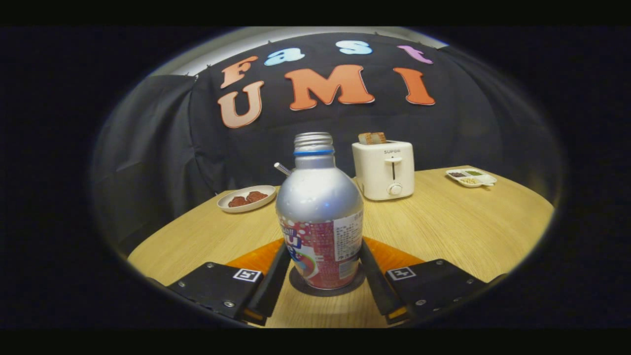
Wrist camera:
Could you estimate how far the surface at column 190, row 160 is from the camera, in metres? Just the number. 0.834
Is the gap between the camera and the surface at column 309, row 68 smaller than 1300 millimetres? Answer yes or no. Yes
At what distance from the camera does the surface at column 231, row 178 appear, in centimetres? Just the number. 98.2
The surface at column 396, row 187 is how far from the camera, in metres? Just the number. 0.347
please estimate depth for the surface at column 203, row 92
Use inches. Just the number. 28.7
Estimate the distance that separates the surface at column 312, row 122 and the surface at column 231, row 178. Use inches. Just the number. 27.0
